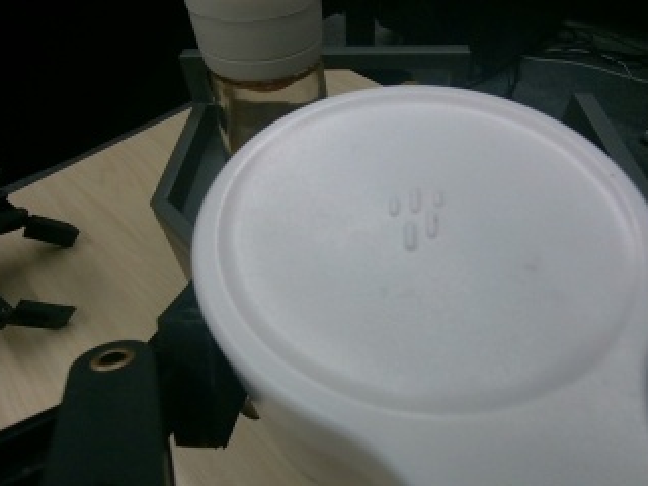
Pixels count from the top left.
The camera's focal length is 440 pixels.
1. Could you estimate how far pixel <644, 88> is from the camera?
201.0 cm
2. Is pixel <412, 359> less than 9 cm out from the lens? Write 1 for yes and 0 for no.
1
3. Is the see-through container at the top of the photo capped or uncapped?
It is capped.
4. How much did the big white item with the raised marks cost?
The photo doesn't show its price, so I can't tell.
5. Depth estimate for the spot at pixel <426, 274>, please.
7.3 cm
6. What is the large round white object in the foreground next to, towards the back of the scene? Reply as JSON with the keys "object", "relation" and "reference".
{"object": "large round white object", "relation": "next to", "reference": "clear container with a pale cap"}
